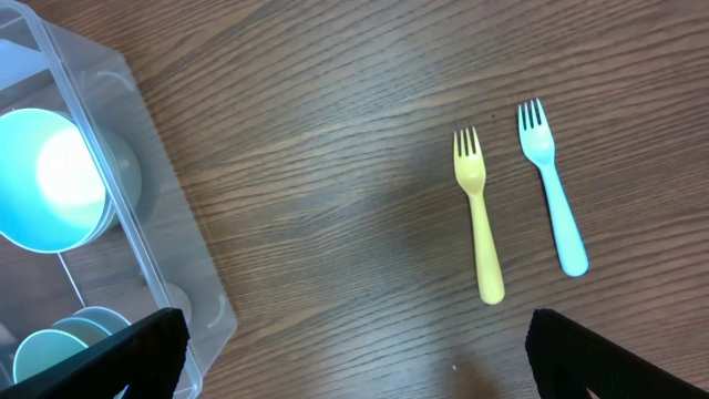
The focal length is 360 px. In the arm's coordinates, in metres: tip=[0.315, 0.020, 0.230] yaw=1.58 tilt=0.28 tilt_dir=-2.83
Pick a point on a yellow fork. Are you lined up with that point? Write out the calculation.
Yellow fork: pixel (469, 162)
Going straight down, the gripper lands at: (375, 195)
Error right in the image ≈ 0.080 m
Error up in the image ≈ 0.032 m
Image right, in the arm's axes = (cos(yaw), sin(yaw)) = (cos(1.58), sin(1.58)) = (-0.009, 1.000)
Image up, in the arm's axes = (-sin(yaw), cos(yaw)) = (-1.000, -0.009)
Move = error right * image right + error up * image up = 0.080 * (-0.009, 1.000) + 0.032 * (-1.000, -0.009) = (-0.033, 0.080) m
New position = tip + move = (0.315, 0.020) + (-0.033, 0.080) = (0.282, 0.100) m
Distance to move = sqrt((-0.033)^2 + 0.080^2) = 0.087 m
Lined up (within 0.02 m)? 0.087 >= 0.02, so no
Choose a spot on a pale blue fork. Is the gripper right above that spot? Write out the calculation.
Pale blue fork: pixel (535, 132)
Going straight down, the gripper lands at: (375, 195)
Error right in the image ≈ 0.133 m
Error up in the image ≈ 0.058 m
Image right, in the arm's axes = (cos(yaw), sin(yaw)) = (cos(1.58), sin(1.58)) = (-0.009, 1.000)
Image up, in the arm's axes = (-sin(yaw), cos(yaw)) = (-1.000, -0.009)
Move = error right * image right + error up * image up = 0.133 * (-0.009, 1.000) + 0.058 * (-1.000, -0.009) = (-0.059, 0.132) m
New position = tip + move = (0.315, 0.020) + (-0.059, 0.132) = (0.256, 0.152) m
Distance to move = sqrt((-0.059)^2 + 0.132^2) = 0.145 m
Lined up (within 0.02 m)? 0.145 >= 0.02, so no
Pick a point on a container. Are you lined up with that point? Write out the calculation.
Container: pixel (64, 75)
Going straight down, the gripper lands at: (375, 195)
Error right in the image ≈ -0.211 m
Error up in the image ≈ 0.093 m
Image right, in the arm's axes = (cos(yaw), sin(yaw)) = (cos(1.58), sin(1.58)) = (-0.009, 1.000)
Image up, in the arm's axes = (-sin(yaw), cos(yaw)) = (-1.000, -0.009)
Move = error right * image right + error up * image up = -0.211 * (-0.009, 1.000) + 0.093 * (-1.000, -0.009) = (-0.091, -0.212) m
New position = tip + move = (0.315, 0.020) + (-0.091, -0.212) = (0.224, -0.192) m
Distance to move = sqrt((-0.091)^2 + (-0.212)^2) = 0.231 m
Lined up (within 0.02 m)? 0.231 >= 0.02, so no
